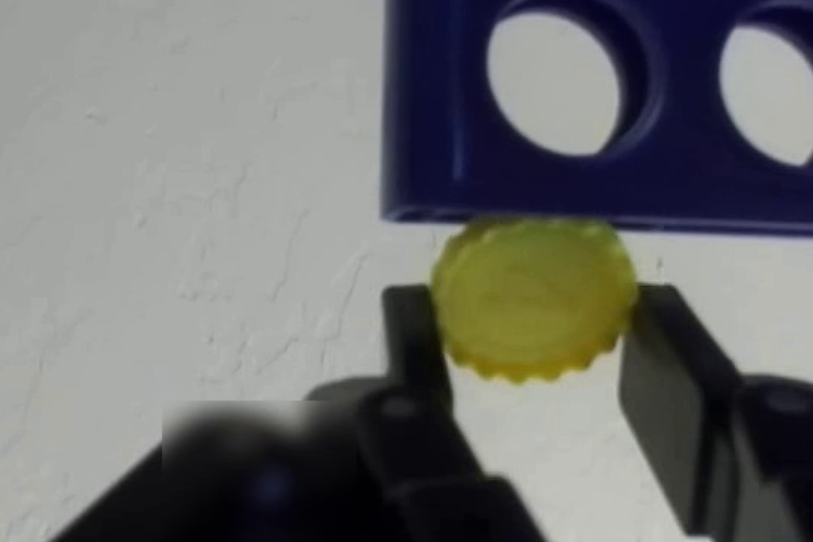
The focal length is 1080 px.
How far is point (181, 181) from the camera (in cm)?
30.3
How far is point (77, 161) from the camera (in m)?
0.281
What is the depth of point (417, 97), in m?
0.150
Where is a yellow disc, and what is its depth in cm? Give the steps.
Position in the image: (533, 276)
Opposite edges: (433, 300), (634, 300)
Size in pixels = 634 - 433 = 201 px
Actual size: about 3.0 cm
Distance from the camera = focal length * actual size / size in pixels = 1080 * 3.0 / 201 = 16.1 cm
